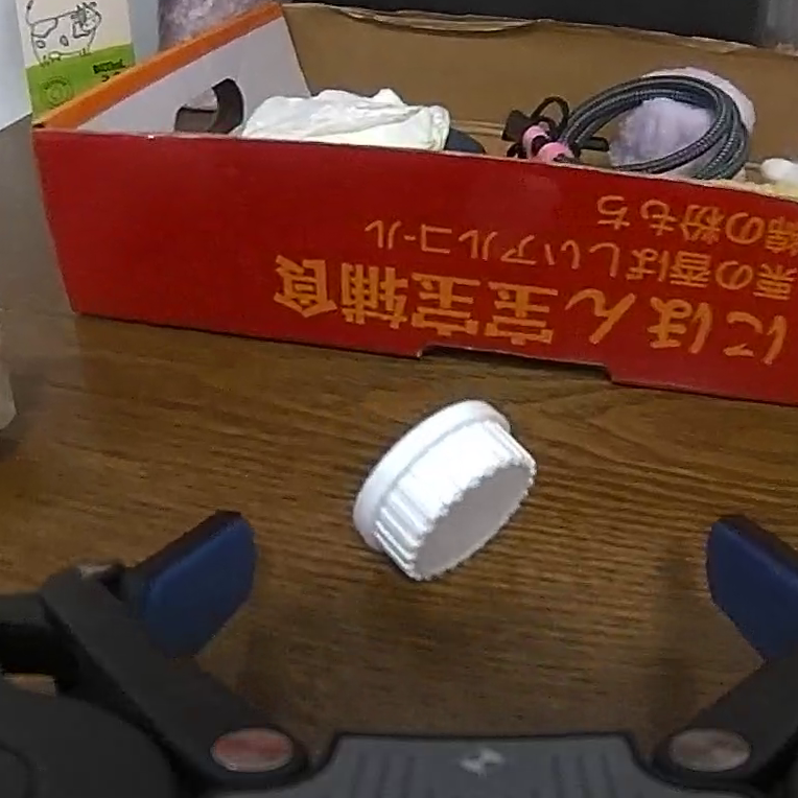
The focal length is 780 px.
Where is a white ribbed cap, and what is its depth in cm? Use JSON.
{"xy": [444, 487], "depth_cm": 15.2}
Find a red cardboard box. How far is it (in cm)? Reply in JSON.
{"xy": [547, 280], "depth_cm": 21.8}
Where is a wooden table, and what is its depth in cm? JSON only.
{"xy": [691, 483], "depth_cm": 20.4}
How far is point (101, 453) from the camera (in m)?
0.198
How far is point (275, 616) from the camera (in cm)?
16.0
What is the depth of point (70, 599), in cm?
7.7
